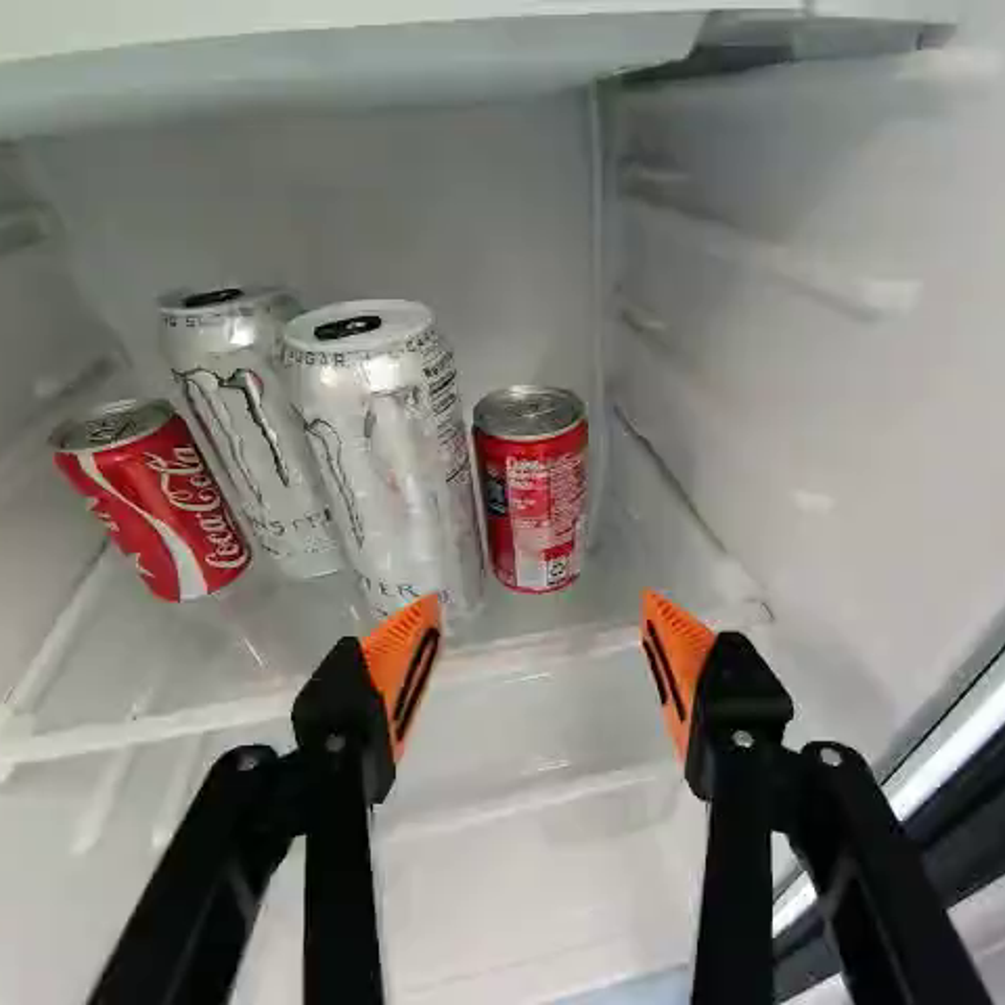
Is the list [the taller-looking silver can at (369, 365), the small red can at (528, 428)] already sorted by image x from largest to smallest, with x growing rightward? No.
Would the white fridge at (844, 260) be cut away before the middle if you cropped the photo bit by bit from its right side? Yes.
